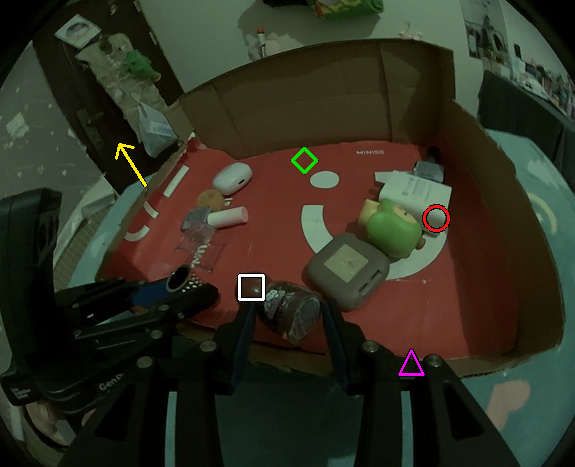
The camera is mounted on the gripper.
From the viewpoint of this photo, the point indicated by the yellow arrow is 77.7 centimetres away.
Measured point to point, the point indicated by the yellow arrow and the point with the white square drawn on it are 119.7 centimetres apart.
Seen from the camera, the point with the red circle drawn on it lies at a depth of 13.8 centimetres.
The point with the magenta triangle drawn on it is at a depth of 6.9 centimetres.
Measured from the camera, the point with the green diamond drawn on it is 26.3 centimetres away.
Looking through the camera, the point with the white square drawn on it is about 12.6 centimetres away.
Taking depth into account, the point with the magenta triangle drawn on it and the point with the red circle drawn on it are 11.6 centimetres apart.
